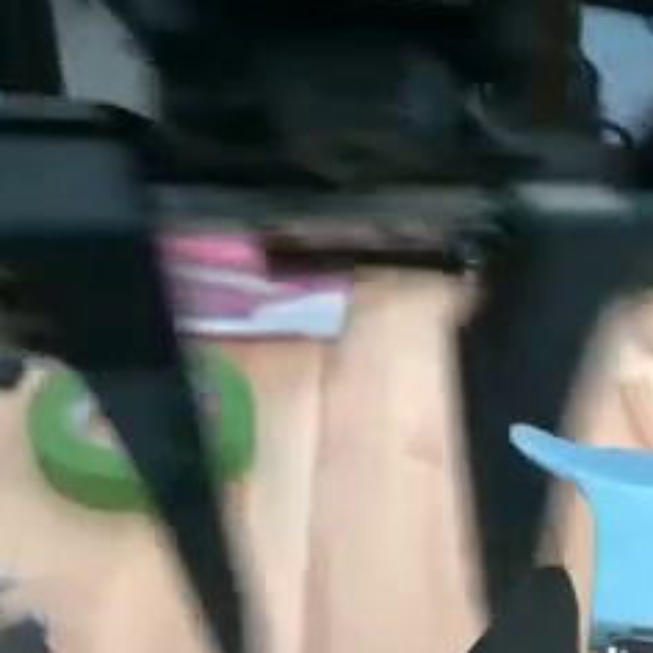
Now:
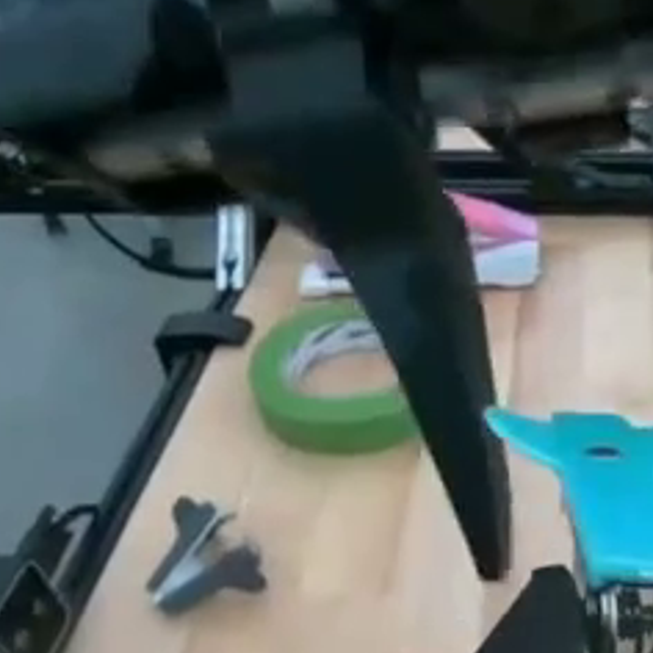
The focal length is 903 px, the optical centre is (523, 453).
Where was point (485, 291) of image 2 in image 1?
[287, 341]
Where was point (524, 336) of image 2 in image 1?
[329, 387]
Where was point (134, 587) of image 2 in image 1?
out of view
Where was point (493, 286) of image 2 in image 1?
[299, 336]
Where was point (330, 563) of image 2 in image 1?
[127, 631]
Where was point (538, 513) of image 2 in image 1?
[352, 573]
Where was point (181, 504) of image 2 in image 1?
out of view
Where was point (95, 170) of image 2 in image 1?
moved
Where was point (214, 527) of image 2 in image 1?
out of view
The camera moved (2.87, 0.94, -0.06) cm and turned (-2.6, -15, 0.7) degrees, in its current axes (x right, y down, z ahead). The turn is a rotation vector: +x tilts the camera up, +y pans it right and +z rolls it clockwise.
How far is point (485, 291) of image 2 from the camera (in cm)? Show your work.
Same point in image 1: (287, 341)
Lens distortion: small
Corrected for the turn = (287, 341) rotated by (2.6, 15, -0.7) degrees = (526, 305)
Disparity in x = 526 − 485 = 41 px
Pixels from centre = 526 − 523 = 3 px
Depth = (focal length × move right − pixels from centre × move ahead) / disparity = (903 × 2.87 − 3 × (-0.06)) / 41 = (2591.61 − (-0.18)) / 41 = 2591.79 / 41 = 63.2 cm
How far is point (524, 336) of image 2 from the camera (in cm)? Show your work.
Same point in image 1: (329, 387)
Lens distortion: small
Corrected for the turn = (329, 387) rotated by (2.6, 15, -0.7) degrees = (567, 348)
Disparity in x = 567 − 524 = 43 px
Pixels from centre = 567 − 523 = 44 px
Depth = (focal length × move right − pixels from centre × move ahead) / disparity = (903 × 2.87 − 44 × (-0.06)) / 43 = (2591.61 − (-2.64)) / 43 = 2594.25 / 43 = 60.3 cm
